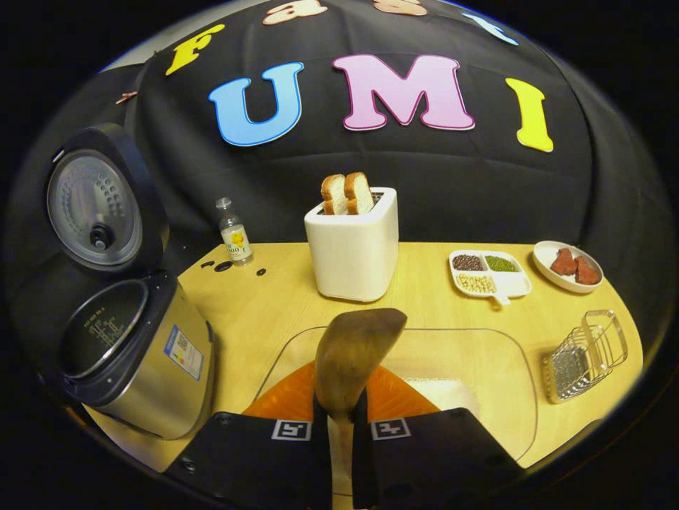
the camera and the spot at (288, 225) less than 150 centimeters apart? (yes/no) yes
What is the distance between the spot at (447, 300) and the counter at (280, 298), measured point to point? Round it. 30 centimeters
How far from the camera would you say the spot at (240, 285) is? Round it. 46 centimeters
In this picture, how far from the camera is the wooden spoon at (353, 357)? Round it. 10 centimeters
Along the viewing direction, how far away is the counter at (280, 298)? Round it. 40 centimeters
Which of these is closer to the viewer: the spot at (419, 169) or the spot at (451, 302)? the spot at (451, 302)
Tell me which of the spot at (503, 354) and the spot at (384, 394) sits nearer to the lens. the spot at (384, 394)
